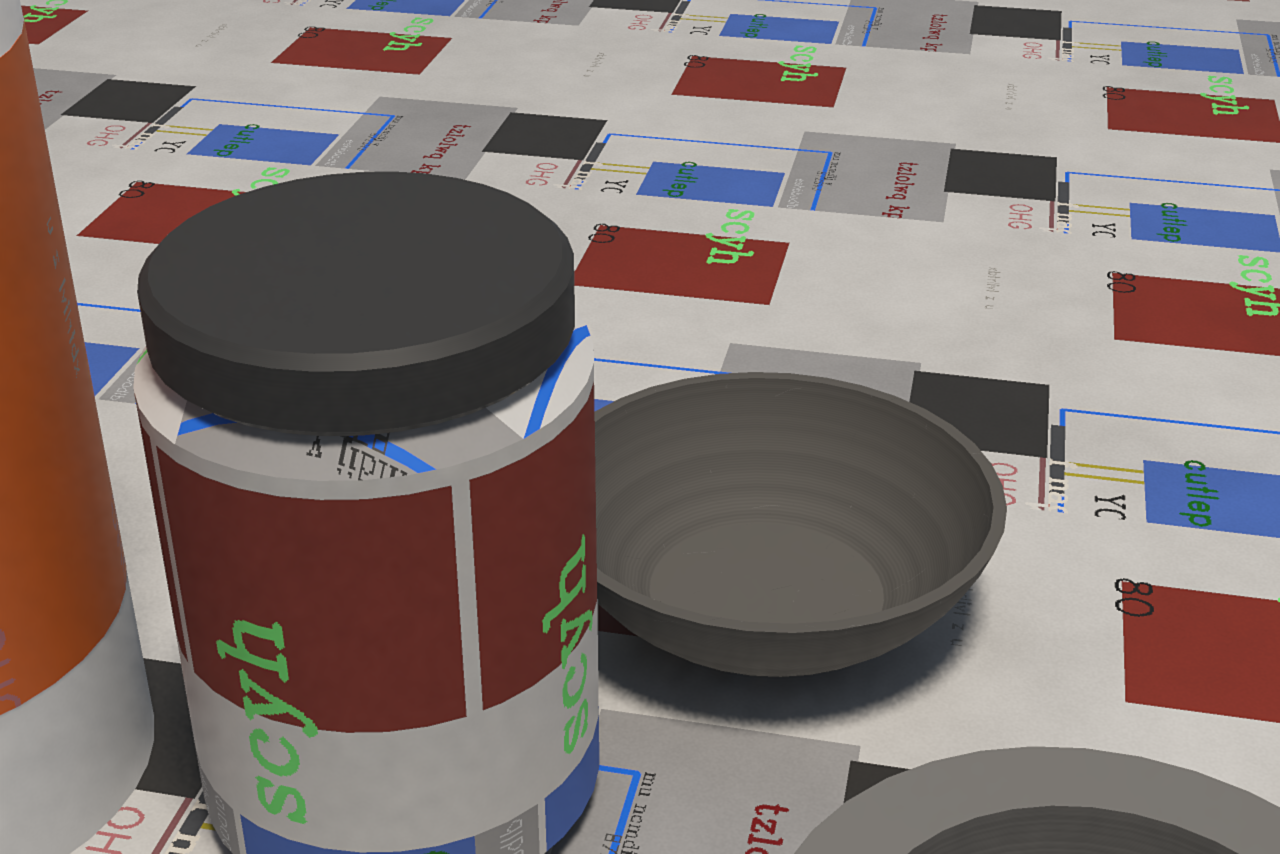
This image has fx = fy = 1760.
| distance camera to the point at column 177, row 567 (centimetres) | 30.6 |
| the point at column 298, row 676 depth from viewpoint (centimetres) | 30.0 |
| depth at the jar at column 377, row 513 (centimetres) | 28.2 |
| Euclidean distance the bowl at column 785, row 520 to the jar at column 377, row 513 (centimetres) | 17.4 |
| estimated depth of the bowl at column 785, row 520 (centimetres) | 43.7 |
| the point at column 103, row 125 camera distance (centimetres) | 66.7 |
